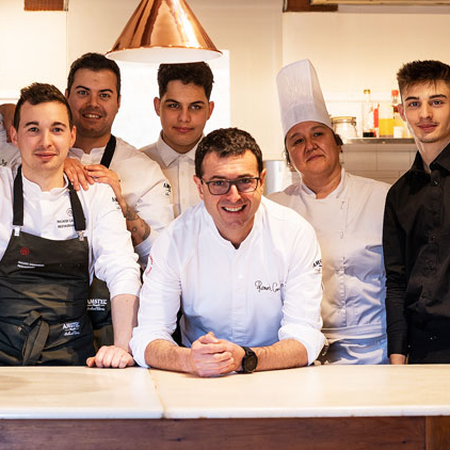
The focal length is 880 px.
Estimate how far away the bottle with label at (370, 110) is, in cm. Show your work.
Edge pixels: (369, 89), (368, 137)
Real span ≈ 28.9 cm
Span in the image = √((369 - 368)² + (137 - 89)²) = 48 px
Depth = focal length × real span / span in the image = 880 × 28.9 / 48 = 529.8 cm
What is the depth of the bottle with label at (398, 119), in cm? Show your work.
Edge pixels: (396, 89), (399, 138)
Real span ≈ 28.6 cm
Span in the image = √((399 - 396)² + (138 - 89)²) = 49 px
Depth = focal length × real span / span in the image = 880 × 28.6 / 49 = 513.6 cm
